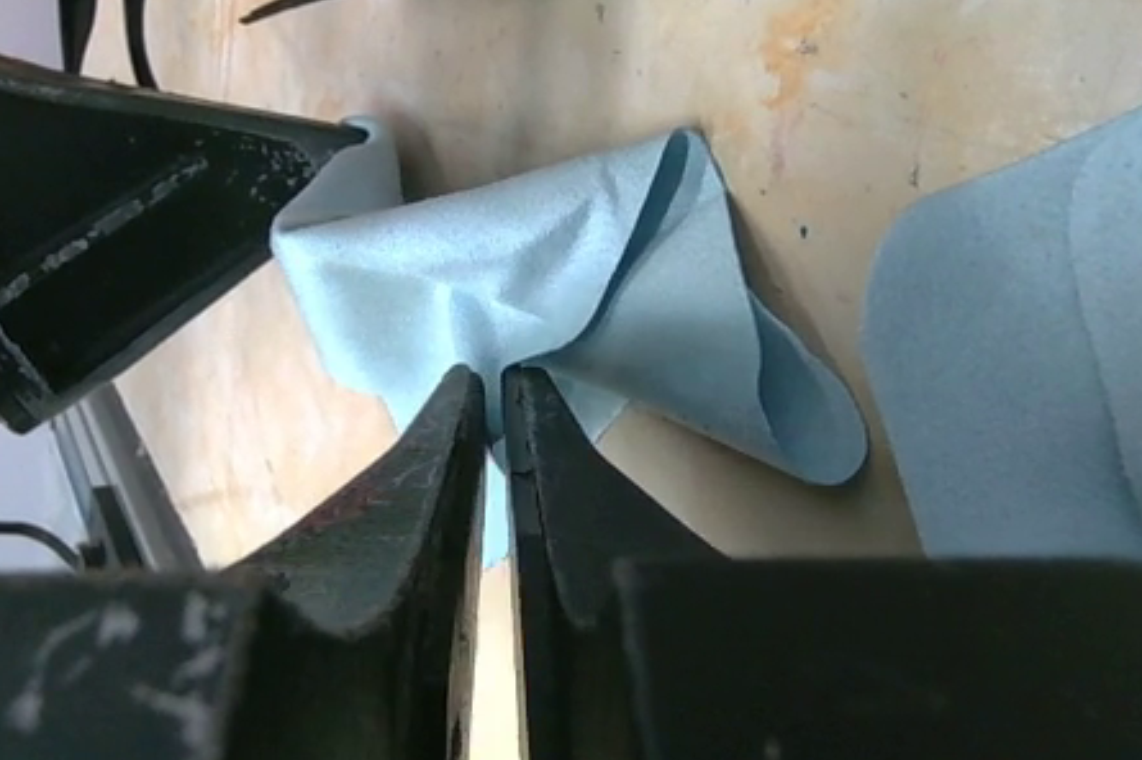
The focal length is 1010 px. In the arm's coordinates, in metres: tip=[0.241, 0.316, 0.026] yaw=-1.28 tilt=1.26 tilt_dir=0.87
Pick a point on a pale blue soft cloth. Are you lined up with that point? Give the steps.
Pale blue soft cloth: pixel (1104, 327)
Where the gripper would land if it went straight down: (590, 379)
Gap right in the picture ≈ 0.080 m
Gap up in the picture ≈ 0.010 m
Picture right, in the arm's axes = (cos(yaw), sin(yaw)) = (cos(-1.28), sin(-1.28)) = (0.287, -0.958)
Picture up, in the arm's axes = (-sin(yaw), cos(yaw)) = (0.958, 0.287)
Move = gap right * picture right + gap up * picture up = 0.080 * (0.287, -0.958) + 0.010 * (0.958, 0.287) = (0.033, -0.074) m
New position = tip + move = (0.241, 0.316) + (0.033, -0.074) = (0.274, 0.242) m
Length of the move = sqrt(0.033^2 + (-0.074)^2) = 0.081 m
Lined up (within 0.02 m)? 0.081 >= 0.02, so no
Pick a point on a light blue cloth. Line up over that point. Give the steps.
Light blue cloth: pixel (591, 270)
Where the gripper would land if it went straight down: (590, 379)
Gap right in the picture ≈ 0.017 m
Gap up in the picture ≈ 0.017 m
Picture right, in the arm's axes = (cos(yaw), sin(yaw)) = (cos(-1.28), sin(-1.28)) = (0.287, -0.958)
Picture up, in the arm's axes = (-sin(yaw), cos(yaw)) = (0.958, 0.287)
Move = gap right * picture right + gap up * picture up = 0.017 * (0.287, -0.958) + 0.017 * (0.958, 0.287) = (0.021, -0.011) m
New position = tip + move = (0.241, 0.316) + (0.021, -0.011) = (0.262, 0.305) m
Length of the move = sqrt(0.021^2 + (-0.011)^2) = 0.024 m
Lined up before moving (within 0.02 m)? 0.024 >= 0.02, so no
